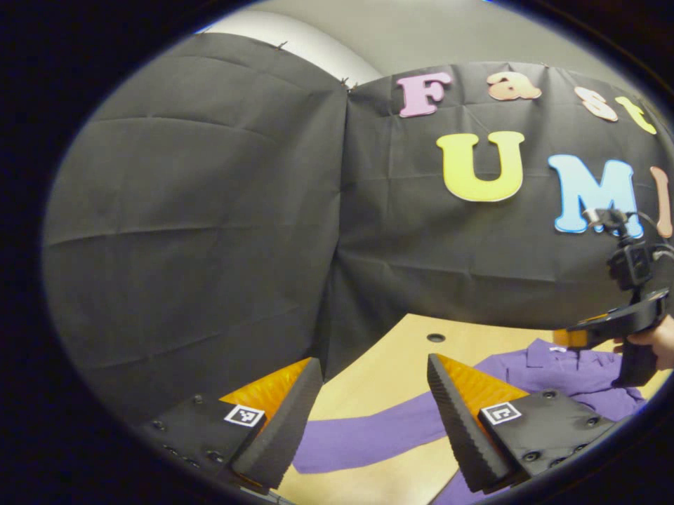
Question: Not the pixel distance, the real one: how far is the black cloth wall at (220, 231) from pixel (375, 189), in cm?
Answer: 71.0cm.

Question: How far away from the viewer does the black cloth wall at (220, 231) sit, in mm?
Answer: 715mm.

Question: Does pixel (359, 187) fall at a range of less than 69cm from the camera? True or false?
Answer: False.

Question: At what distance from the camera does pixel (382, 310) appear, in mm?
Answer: 992mm.

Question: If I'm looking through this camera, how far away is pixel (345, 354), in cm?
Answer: 119.9cm.

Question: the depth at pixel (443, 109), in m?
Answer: 0.753m.

